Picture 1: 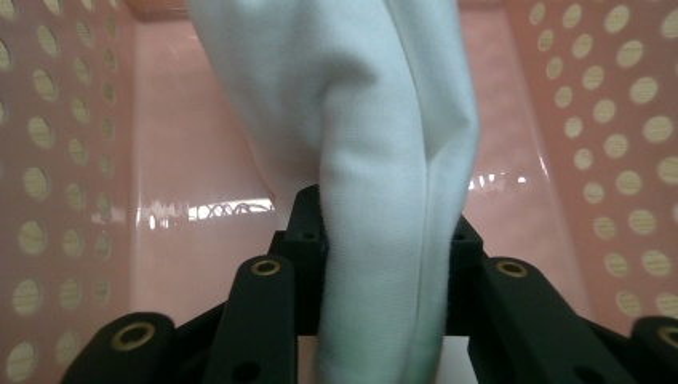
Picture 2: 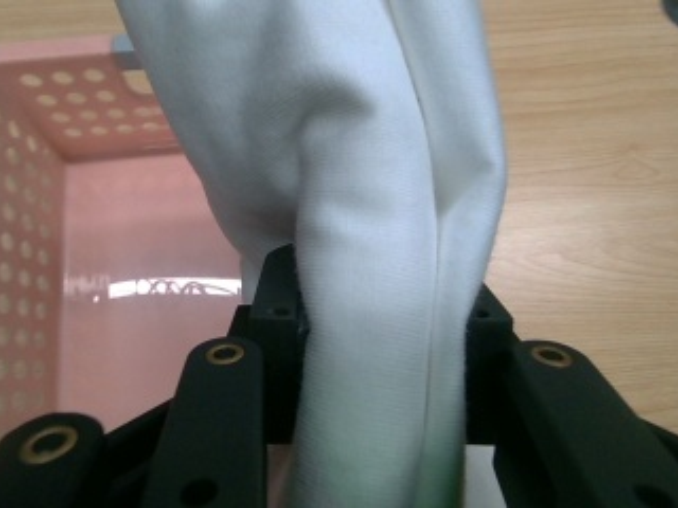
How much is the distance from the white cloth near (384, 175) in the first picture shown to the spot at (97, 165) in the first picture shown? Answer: 110 millimeters.
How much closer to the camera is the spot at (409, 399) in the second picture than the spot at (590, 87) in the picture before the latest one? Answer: 77 millimeters.
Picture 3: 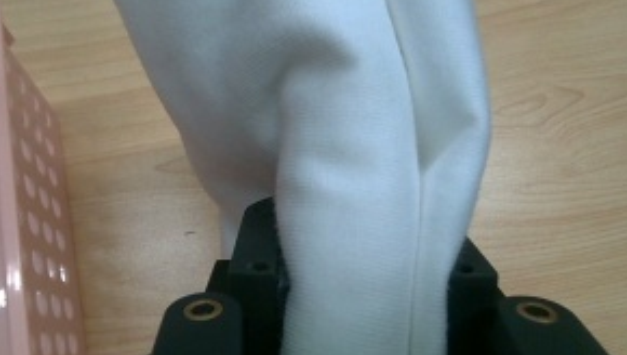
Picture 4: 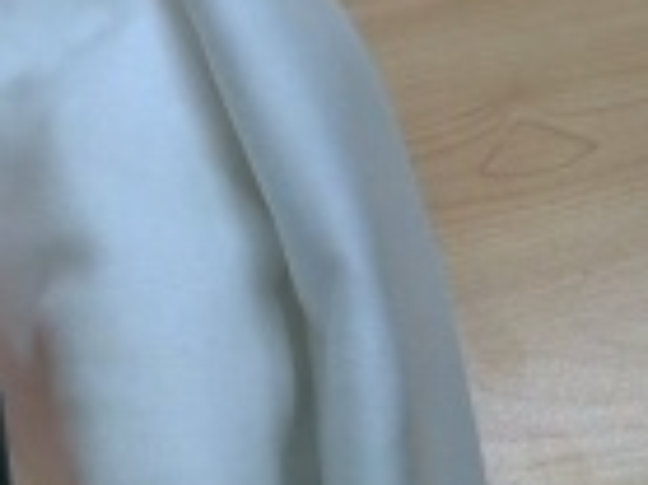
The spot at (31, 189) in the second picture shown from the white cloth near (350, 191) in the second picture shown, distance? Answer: 238 millimeters.
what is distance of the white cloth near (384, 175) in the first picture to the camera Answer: 70 millimeters.
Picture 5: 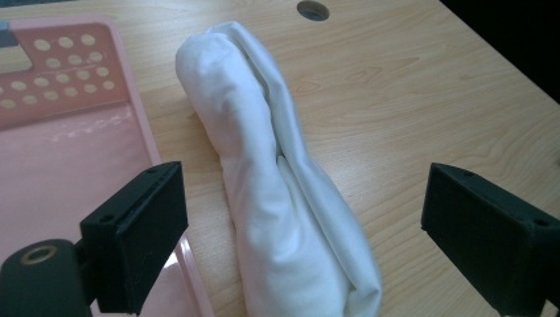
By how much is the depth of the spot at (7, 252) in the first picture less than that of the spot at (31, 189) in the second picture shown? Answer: 155 millimeters.
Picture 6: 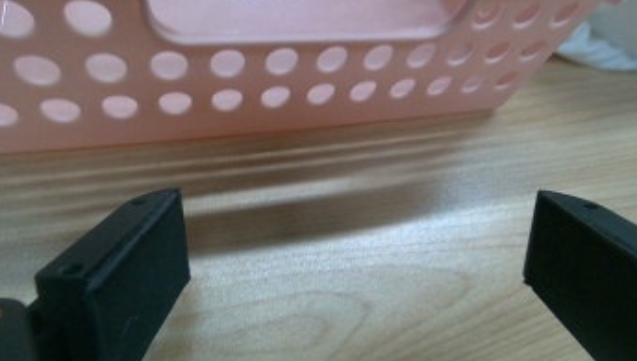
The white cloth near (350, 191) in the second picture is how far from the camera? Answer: 70 millimeters.
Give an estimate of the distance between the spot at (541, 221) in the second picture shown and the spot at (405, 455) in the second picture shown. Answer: 274 millimeters.
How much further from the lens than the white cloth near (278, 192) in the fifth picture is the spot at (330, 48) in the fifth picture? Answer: 205 millimeters.
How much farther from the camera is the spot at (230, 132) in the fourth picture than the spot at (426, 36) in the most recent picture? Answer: 37 millimeters.
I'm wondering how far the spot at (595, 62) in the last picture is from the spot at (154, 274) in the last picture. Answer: 230 millimeters.
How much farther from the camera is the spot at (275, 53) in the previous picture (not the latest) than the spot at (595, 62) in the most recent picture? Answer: 150 millimeters.
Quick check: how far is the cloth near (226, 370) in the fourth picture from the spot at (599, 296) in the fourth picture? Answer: 131 millimeters.
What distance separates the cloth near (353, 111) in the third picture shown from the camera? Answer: 72 millimeters.
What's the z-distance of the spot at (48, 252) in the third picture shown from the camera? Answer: 181 millimeters.
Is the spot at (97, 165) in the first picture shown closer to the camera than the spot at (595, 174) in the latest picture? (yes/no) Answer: Yes.
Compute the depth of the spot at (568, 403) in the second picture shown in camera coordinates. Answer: 62 millimeters.
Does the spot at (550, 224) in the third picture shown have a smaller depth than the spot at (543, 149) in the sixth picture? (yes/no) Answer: No.
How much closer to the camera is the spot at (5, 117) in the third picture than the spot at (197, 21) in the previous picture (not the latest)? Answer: 208 millimeters.
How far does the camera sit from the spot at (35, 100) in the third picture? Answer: 205 millimeters.
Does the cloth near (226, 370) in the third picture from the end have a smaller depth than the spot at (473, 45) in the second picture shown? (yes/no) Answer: No.
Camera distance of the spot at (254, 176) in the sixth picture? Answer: 138 millimeters.
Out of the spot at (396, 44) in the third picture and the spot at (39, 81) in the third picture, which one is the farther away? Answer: The spot at (39, 81) in the third picture.
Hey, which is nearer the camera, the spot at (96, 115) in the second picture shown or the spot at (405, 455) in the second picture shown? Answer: The spot at (405, 455) in the second picture shown.
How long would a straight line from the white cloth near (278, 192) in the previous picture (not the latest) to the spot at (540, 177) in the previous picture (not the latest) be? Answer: 338 millimeters.
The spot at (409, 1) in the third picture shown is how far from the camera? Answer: 77 millimeters.
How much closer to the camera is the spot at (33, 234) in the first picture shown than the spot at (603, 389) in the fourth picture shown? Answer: 130 millimeters.
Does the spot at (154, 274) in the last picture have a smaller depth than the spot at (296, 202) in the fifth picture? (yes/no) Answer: Yes.
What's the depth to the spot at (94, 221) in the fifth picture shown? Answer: 61 millimeters.
